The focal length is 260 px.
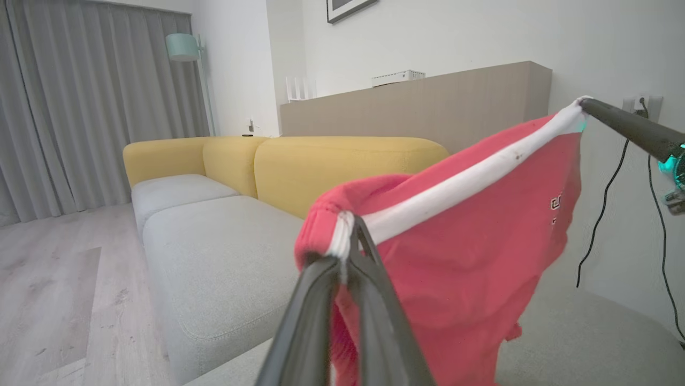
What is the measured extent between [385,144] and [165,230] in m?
0.942

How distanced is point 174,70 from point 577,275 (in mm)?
4003

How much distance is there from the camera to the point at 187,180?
2.091 meters

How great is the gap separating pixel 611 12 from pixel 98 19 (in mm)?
3967

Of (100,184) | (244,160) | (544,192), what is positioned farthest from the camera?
(100,184)

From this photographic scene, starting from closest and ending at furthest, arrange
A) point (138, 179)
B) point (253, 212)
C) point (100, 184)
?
point (253, 212)
point (138, 179)
point (100, 184)

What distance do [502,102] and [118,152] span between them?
360.5 cm

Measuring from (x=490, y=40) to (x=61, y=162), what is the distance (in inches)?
149.34

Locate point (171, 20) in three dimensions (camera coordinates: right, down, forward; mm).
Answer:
(-1986, -2134, 2903)

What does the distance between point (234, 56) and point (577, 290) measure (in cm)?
268.4

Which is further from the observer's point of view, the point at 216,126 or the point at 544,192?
the point at 216,126

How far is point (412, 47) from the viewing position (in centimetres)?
126.4

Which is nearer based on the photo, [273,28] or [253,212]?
[253,212]

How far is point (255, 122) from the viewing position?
2.194 metres

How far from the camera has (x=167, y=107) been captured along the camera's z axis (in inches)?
119.82

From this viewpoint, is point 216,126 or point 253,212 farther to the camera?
point 216,126

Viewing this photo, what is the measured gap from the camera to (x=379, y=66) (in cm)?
144.3

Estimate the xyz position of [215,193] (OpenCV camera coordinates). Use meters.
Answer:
(-0.807, -0.074, 1.643)

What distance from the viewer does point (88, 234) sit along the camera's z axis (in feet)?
6.591

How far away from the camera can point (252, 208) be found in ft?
4.165

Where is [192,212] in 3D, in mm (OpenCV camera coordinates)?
(-716, 34, 1234)

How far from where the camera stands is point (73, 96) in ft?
8.130

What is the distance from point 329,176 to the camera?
3.346ft
